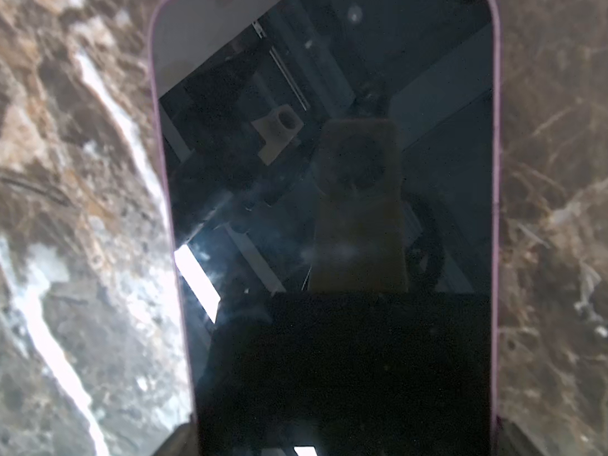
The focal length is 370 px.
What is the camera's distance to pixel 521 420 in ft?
0.298

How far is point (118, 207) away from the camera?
9.5 cm

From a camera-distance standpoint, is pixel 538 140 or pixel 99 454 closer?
pixel 538 140

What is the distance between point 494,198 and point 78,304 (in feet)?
0.340

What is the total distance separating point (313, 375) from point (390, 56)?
0.235ft

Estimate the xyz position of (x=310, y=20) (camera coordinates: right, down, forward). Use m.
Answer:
(0.002, -0.042, 0.082)

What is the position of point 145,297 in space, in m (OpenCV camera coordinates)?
(-0.038, 0.016, 0.097)

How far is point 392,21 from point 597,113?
52mm

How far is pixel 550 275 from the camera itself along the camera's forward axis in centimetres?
8.5

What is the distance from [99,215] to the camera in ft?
0.313

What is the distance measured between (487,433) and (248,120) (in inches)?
3.60

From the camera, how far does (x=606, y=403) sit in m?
0.088

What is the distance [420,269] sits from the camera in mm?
85

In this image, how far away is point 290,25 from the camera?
8.2 centimetres

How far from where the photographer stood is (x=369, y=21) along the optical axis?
0.080 metres

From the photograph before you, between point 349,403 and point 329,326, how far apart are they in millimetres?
19

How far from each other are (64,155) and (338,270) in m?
0.068

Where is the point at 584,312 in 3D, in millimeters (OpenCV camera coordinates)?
(70, 20, 86)

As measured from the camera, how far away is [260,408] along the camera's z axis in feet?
0.309
